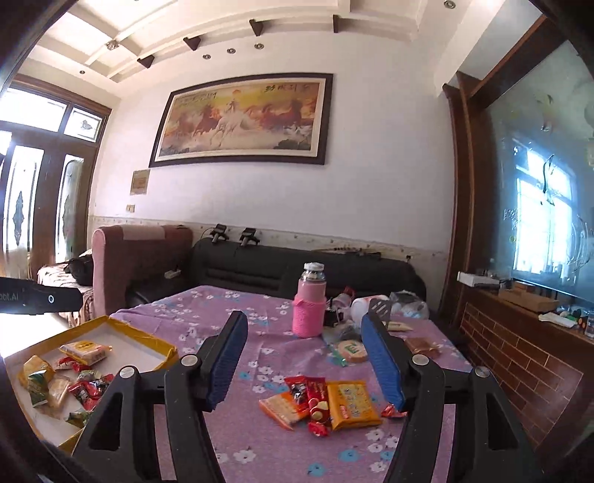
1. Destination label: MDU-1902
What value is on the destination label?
MDU-1902
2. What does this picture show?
It shows a living room where a two-jawed gripper faces a table covered with a purple floral cloth and scattered with packaged snacks and other items.
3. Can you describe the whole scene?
A table with a purple flowered cloth holds colourful snack packets, a pink flask and a cluster of other items, with a yellow-edged box of more packets at the left. Behind it are a dark sofa and a large framed picture of horses on a white wall. Tall windows or doors stand on the left, and a large reflective screen or panel is on the right above a brick-patterned base.
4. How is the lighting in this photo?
Daylight from the windows on the left lights the room, with the glass there looking very bright.
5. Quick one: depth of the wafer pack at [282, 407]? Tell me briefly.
The camera sees the wafer pack at [282, 407] at a depth of 27.9 cm.
